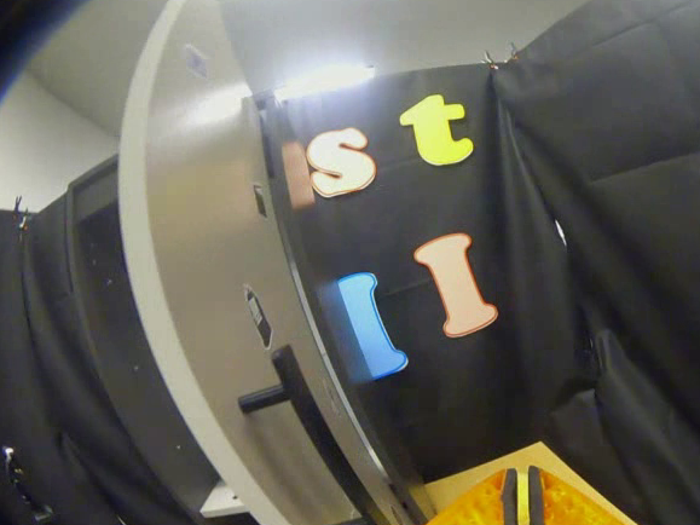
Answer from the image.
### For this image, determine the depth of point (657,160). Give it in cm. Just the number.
56.8

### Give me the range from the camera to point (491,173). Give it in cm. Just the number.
109.2

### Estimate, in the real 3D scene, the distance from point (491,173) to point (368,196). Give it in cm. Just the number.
38.2

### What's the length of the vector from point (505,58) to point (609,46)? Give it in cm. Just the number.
62.1

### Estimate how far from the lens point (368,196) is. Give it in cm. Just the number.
107.3

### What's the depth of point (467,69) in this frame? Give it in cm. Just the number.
114.1

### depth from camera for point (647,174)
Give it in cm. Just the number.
60.2

